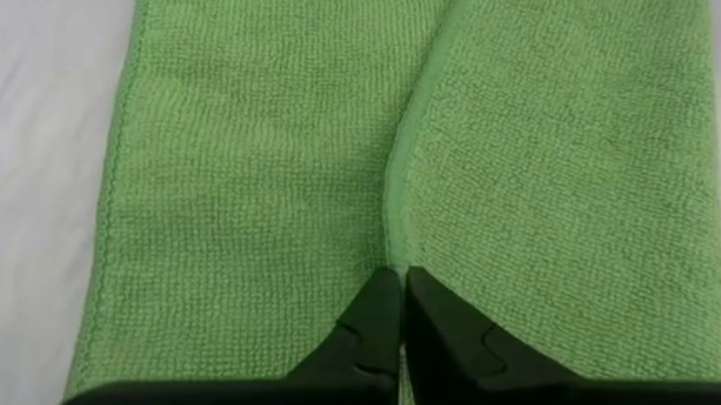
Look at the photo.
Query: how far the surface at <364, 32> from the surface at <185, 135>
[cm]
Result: approximately 6.9 centimetres
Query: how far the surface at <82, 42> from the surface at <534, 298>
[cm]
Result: approximately 16.1 centimetres
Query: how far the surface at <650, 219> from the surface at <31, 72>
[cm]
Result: approximately 19.7 centimetres
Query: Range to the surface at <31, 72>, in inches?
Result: approximately 5.4 inches
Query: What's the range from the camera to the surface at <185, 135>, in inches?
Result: approximately 5.2 inches
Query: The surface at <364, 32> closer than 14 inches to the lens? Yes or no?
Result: yes
